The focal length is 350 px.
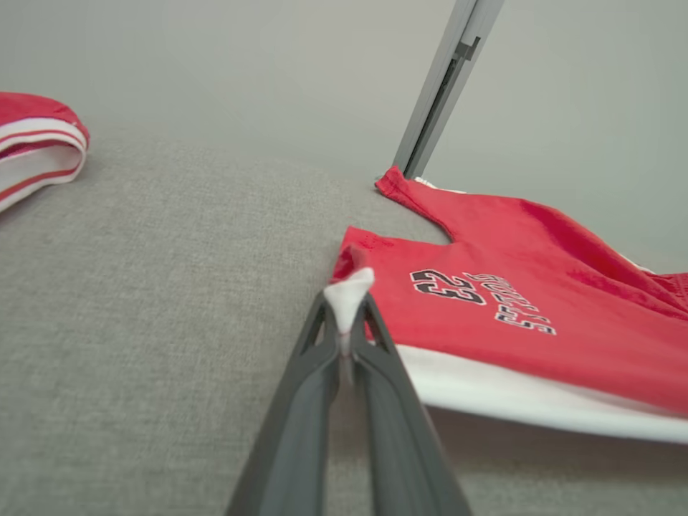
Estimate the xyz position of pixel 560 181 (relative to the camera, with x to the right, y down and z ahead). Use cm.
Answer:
(46.3, -16.3, 73.5)

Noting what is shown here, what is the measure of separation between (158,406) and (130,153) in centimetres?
21.3

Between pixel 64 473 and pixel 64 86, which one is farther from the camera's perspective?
pixel 64 86

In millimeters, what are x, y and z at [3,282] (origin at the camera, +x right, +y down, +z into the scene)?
(-147, 11, 148)

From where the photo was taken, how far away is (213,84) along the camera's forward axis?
58.4 cm

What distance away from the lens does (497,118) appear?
0.648 m

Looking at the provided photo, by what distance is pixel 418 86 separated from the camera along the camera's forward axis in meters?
0.609

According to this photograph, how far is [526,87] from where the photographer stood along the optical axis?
2.019ft

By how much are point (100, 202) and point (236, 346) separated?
0.429ft

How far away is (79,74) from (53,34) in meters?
0.060

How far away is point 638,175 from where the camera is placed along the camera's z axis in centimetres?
73.3

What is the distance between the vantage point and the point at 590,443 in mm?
161

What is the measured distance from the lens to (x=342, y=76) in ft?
1.935

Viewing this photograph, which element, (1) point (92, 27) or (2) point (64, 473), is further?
(1) point (92, 27)

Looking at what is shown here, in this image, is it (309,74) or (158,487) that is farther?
(309,74)

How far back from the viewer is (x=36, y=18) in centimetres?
50.6

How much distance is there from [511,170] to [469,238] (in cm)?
51.8
